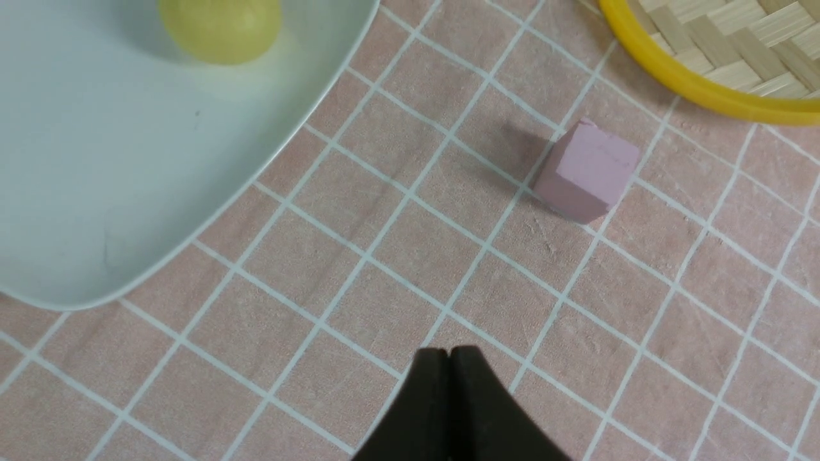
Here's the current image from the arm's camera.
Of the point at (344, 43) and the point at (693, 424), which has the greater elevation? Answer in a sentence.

It's the point at (344, 43).

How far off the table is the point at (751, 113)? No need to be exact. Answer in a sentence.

It's 2 cm up.

